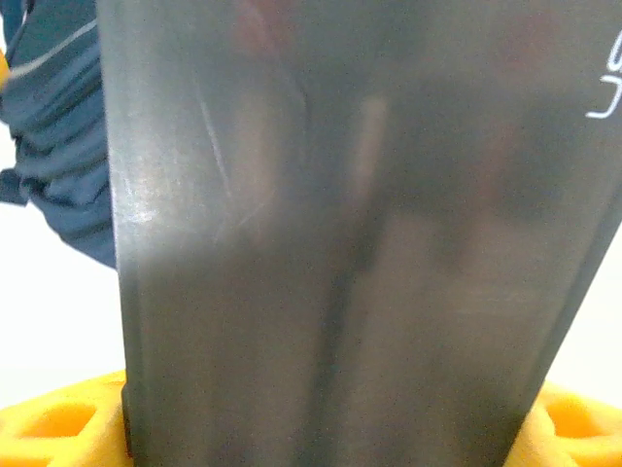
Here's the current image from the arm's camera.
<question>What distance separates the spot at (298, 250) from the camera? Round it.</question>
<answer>~5 cm</answer>
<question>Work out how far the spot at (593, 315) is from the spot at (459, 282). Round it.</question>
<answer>~21 cm</answer>
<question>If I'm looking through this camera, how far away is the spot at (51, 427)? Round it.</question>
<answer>~6 cm</answer>
